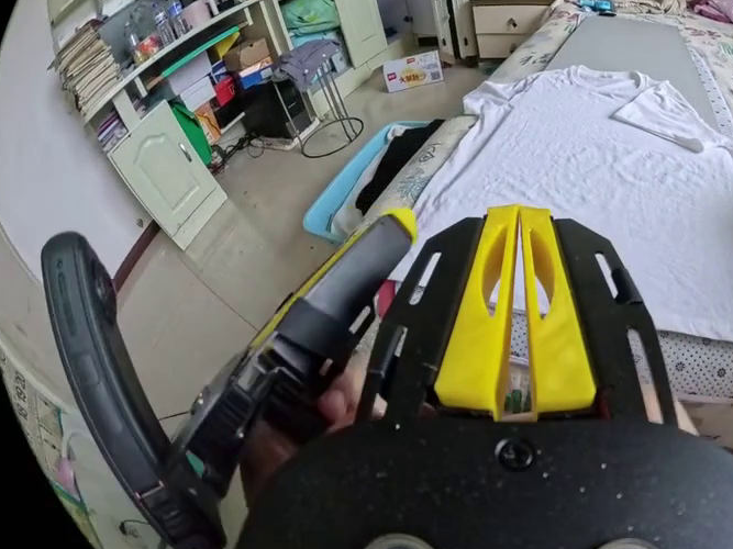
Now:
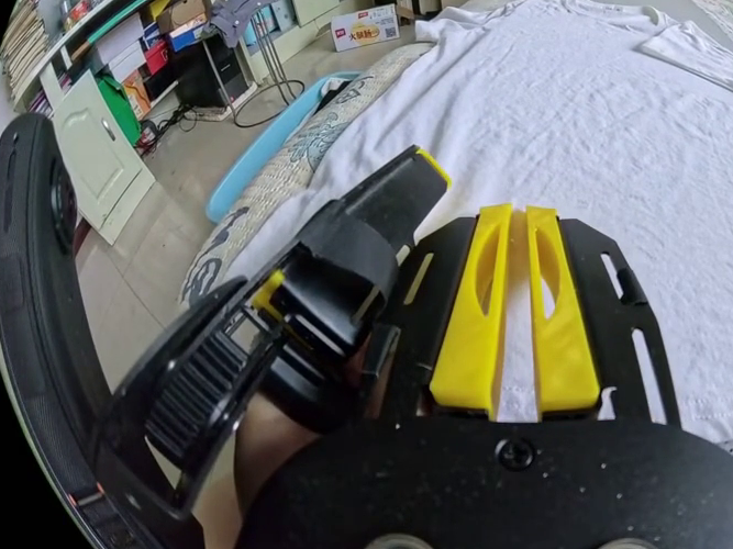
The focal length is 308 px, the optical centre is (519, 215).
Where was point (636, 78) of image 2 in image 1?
[602, 142]
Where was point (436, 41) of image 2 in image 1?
[478, 116]
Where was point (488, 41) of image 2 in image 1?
[511, 117]
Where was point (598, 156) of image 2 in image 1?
[563, 197]
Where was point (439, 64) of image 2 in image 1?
[480, 136]
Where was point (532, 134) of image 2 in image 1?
[530, 185]
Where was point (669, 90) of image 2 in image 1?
[623, 149]
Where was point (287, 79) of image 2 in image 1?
[348, 116]
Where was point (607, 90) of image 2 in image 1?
[579, 154]
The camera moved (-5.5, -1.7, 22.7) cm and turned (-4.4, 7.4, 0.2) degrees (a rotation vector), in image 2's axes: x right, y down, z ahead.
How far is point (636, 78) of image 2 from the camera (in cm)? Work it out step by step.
Match in image 1: (602, 142)
Lens distortion: too large to triangulate
Depth by eye ≈ 32.8 cm
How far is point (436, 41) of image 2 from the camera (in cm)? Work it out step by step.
Match in image 1: (478, 116)
Lens distortion: too large to triangulate
Depth by eye ≈ 40.6 cm
